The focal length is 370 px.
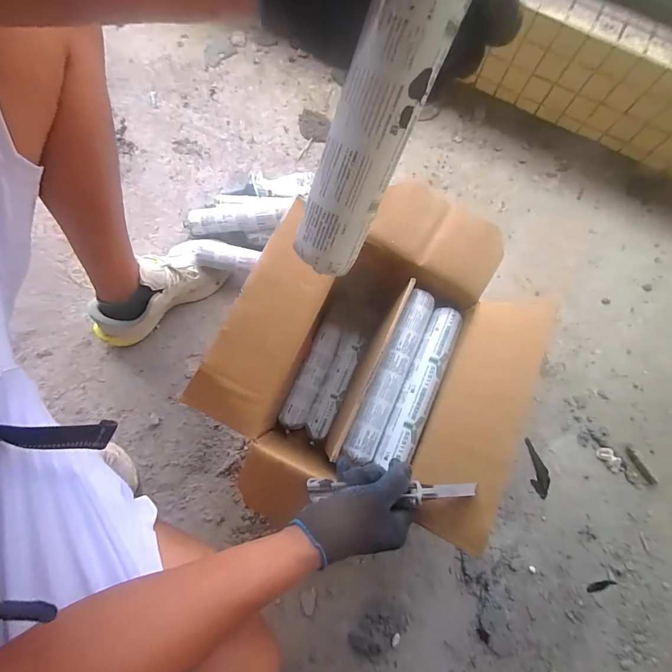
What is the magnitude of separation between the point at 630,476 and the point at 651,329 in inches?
11.61

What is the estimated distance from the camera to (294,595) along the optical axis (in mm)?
646

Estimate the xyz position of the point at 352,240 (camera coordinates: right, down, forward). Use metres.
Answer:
(0.011, -0.068, 0.261)

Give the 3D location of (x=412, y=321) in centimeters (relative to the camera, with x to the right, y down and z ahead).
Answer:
(11.2, -2.1, 54.0)

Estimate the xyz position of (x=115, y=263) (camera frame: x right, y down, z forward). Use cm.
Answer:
(-35.1, -11.5, 58.7)

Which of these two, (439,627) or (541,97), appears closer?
(439,627)

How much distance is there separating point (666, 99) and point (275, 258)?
2.549 feet

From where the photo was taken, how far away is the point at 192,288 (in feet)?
2.37

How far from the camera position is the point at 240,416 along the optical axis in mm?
460

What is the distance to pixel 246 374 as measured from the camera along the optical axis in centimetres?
45.8

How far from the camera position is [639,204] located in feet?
2.56

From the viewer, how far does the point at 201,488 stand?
2.244ft

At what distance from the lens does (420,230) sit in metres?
0.52

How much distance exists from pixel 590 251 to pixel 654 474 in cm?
45.2

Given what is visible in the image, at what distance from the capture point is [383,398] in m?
0.52

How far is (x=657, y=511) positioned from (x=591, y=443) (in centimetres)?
16.2

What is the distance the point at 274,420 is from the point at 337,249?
0.48 m

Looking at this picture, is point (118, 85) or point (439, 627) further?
point (118, 85)

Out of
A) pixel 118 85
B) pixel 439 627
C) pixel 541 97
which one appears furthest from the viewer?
pixel 118 85

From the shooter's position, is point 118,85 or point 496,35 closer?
point 496,35

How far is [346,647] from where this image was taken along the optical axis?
639 mm

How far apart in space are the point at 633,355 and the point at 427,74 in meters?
0.79

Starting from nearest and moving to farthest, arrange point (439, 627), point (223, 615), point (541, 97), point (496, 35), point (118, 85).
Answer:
point (496, 35), point (223, 615), point (439, 627), point (541, 97), point (118, 85)
